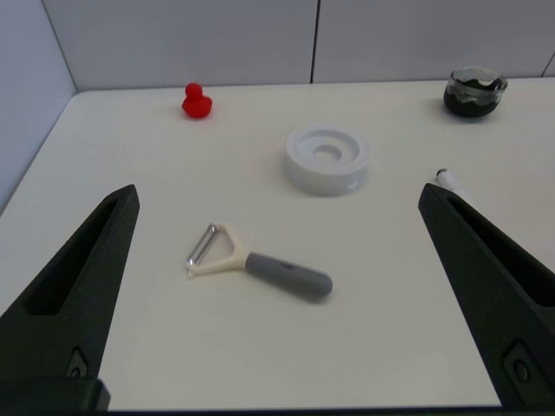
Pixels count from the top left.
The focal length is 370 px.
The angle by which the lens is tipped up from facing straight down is 45°.
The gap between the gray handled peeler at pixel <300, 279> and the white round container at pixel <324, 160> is 4.4 inches.
